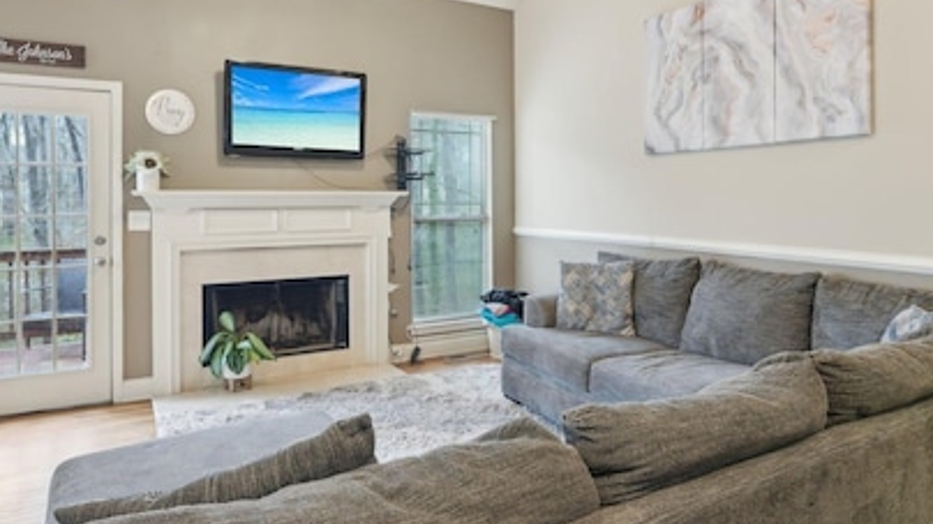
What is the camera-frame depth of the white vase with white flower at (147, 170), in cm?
404.7
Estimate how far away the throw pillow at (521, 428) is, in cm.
123.2
